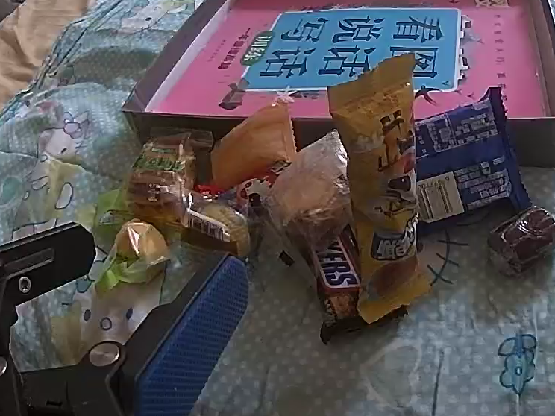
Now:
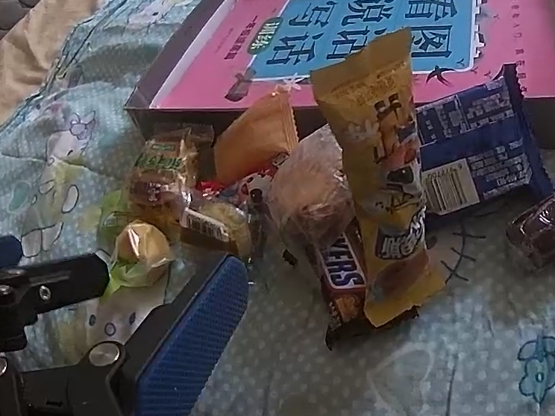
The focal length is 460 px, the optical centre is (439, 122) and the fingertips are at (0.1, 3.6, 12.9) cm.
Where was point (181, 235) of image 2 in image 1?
[181, 234]
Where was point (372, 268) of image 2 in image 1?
[367, 269]
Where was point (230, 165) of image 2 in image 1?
[228, 171]
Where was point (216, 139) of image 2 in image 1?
[214, 144]
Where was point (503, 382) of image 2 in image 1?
[485, 375]
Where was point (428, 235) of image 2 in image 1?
[418, 240]
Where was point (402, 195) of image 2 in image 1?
[399, 201]
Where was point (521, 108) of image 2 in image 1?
[504, 128]
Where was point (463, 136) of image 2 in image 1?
[451, 151]
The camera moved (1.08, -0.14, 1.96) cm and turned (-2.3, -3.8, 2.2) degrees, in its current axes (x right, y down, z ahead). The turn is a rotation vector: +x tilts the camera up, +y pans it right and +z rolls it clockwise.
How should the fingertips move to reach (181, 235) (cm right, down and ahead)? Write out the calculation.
Same point in image 1: (181, 234)
Lens distortion: significant, but it mostly cancels in the depth
Without the rotation = (181, 234) rotated by (2.3, 3.8, -2.2) degrees = (226, 220)
Parallax in x = 226 - 181 = 45 px
Pixels from centre = 226 - 439 = -213 px
Depth = (focal length · move right - pixels from centre · move ahead) / parallax = (460 · 1.08 - (-213) · 1.96) / 45 = (496.8 - (-417.48)) / 45 = 914.28 / 45 = 20.3 cm
Right of the camera ≈ -13.2 cm
Down from the camera ≈ 5.7 cm
From the fingertips = (right, down, depth) - fingertips = (-13.2, 5.7, 20.3) - (0.1, 3.6, 12.9) = (-13.3, 2.1, 7.4) cm
If I closed now, would that point be between the fingertips? no
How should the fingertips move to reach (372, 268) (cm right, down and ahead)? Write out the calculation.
Same point in image 1: (367, 269)
Lens distortion: small
Without the rotation = (367, 269) rotated by (2.3, 3.8, -2.2) degrees = (404, 250)
Parallax in x = 404 - 372 = 32 px
Pixels from centre = 404 - 439 = -35 px
Depth = (focal length · move right - pixels from centre · move ahead) / parallax = (460 · 1.08 - (-35) · 1.96) / 32 = (496.8 - (-68.6)) / 32 = 565.4 / 32 = 17.7 cm
Right of the camera ≈ -2.7 cm
Down from the camera ≈ 5.9 cm
From the fingertips = (right, down, depth) - fingertips = (-2.7, 5.9, 17.7) - (0.1, 3.6, 12.9) = (-2.8, 2.3, 4.8) cm
If I closed now, would that point be between the fingertips? no
